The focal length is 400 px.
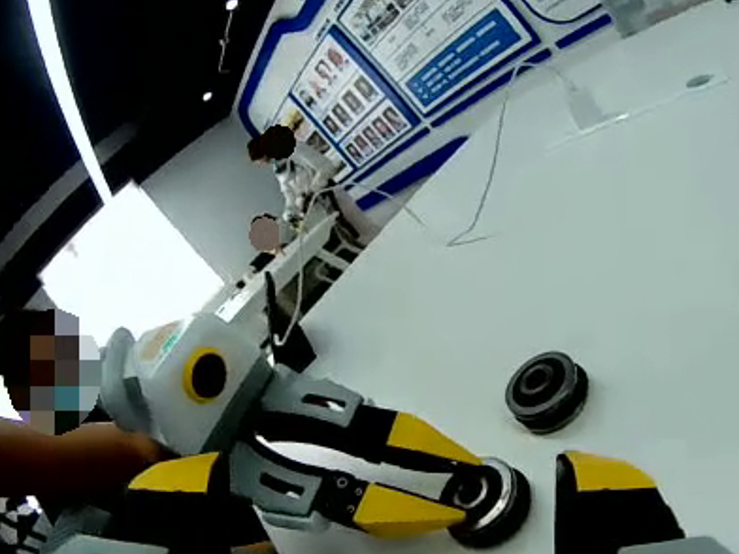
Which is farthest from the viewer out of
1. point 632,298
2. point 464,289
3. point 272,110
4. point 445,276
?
point 272,110

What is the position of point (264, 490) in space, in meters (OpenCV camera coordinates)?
(-0.052, 0.103, 0.170)

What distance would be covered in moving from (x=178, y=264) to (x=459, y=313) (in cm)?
428.4

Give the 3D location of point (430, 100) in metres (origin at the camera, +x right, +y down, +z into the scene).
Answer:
(0.421, -1.246, 2.607)

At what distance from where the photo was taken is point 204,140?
4266 mm

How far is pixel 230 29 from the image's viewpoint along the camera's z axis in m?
3.034

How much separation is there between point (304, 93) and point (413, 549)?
3.675 metres

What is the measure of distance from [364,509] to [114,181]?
15.487ft

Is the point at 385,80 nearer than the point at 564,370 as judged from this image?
No

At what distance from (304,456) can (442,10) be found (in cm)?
250.0

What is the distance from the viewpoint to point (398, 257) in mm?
620

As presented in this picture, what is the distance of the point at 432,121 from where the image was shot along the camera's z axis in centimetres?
273.8

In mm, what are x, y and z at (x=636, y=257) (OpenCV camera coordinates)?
(175, -13, 221)

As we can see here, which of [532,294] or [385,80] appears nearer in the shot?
[532,294]

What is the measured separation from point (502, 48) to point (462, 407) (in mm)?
2372

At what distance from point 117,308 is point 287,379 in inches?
171.82

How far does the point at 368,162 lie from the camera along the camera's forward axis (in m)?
3.497

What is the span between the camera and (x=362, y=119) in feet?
10.287

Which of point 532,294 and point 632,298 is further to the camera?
point 532,294

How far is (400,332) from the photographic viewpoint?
40.2 centimetres

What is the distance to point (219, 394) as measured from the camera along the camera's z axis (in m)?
0.179

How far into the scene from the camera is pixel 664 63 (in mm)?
428

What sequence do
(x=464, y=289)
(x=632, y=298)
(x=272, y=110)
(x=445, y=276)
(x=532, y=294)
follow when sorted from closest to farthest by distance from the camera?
1. (x=632, y=298)
2. (x=532, y=294)
3. (x=464, y=289)
4. (x=445, y=276)
5. (x=272, y=110)
